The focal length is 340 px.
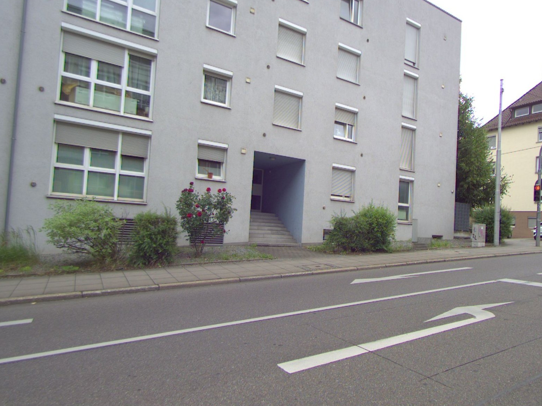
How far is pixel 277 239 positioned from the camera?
14.6m

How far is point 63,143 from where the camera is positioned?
36.0ft

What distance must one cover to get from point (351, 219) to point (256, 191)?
6568mm

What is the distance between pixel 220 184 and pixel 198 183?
0.84 meters

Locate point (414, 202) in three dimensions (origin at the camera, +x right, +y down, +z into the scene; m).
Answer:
(7.83, -0.03, 18.43)

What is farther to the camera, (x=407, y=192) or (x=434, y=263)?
(x=407, y=192)

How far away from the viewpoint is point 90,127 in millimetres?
11244

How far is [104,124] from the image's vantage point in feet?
37.1

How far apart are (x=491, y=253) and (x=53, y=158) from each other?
16361 mm

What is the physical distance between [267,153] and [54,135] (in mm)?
7547

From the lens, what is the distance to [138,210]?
9.61m

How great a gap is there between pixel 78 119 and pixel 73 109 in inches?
12.5

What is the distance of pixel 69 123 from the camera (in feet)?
36.1

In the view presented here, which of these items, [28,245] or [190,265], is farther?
[28,245]

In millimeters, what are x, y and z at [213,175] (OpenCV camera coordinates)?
(-2164, -1009, 13210)

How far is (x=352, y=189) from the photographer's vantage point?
1632 centimetres

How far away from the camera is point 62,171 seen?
35.9 feet

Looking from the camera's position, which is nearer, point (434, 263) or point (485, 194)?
point (434, 263)

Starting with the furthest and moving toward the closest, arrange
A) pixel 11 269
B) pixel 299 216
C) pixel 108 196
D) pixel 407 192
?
pixel 407 192
pixel 299 216
pixel 108 196
pixel 11 269

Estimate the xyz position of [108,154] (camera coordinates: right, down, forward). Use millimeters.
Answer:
(-5355, -1539, 11621)

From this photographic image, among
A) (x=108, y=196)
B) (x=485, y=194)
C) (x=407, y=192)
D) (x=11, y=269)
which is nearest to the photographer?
(x=11, y=269)

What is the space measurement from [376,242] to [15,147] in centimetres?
1232

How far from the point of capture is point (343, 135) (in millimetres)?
16267
